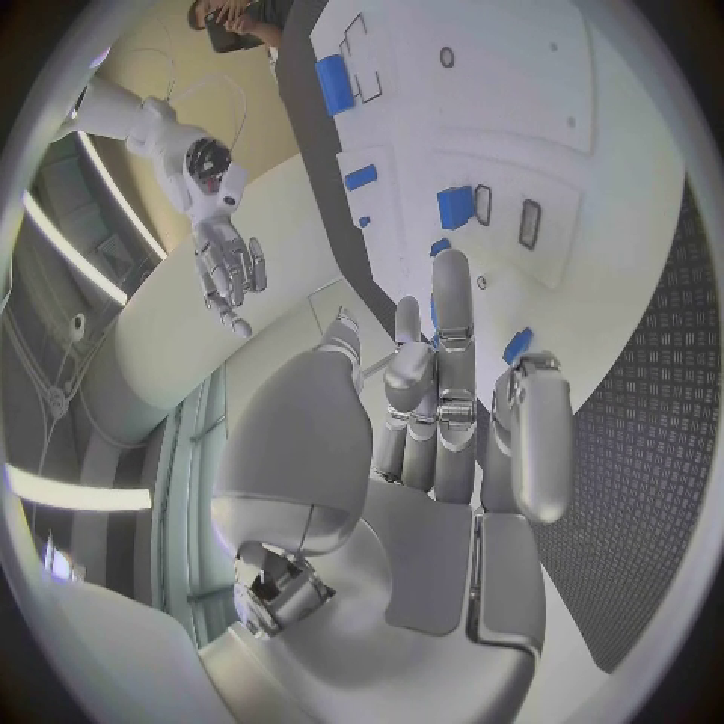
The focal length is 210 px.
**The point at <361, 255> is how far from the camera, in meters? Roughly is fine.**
That's 0.42 m.

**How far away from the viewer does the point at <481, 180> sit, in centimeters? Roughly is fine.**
It's roughly 10 cm from the lens.

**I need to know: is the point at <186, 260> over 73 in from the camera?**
Nope

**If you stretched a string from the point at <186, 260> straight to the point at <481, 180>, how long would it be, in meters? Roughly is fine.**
Close to 1.29 m.

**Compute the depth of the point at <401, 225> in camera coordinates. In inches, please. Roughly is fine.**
The depth is 9 in.

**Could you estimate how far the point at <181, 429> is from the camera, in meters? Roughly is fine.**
Its depth is about 1.33 m.

